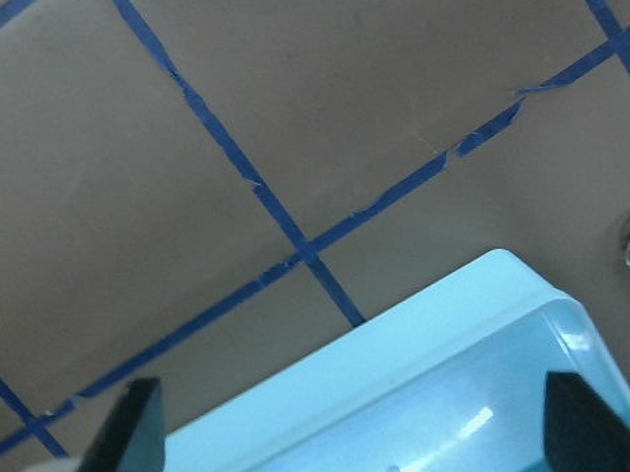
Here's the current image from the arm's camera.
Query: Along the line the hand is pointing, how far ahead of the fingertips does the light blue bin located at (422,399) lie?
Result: around 0.273 metres
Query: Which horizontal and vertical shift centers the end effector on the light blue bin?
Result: right 0.072 metres, then down 0.135 metres
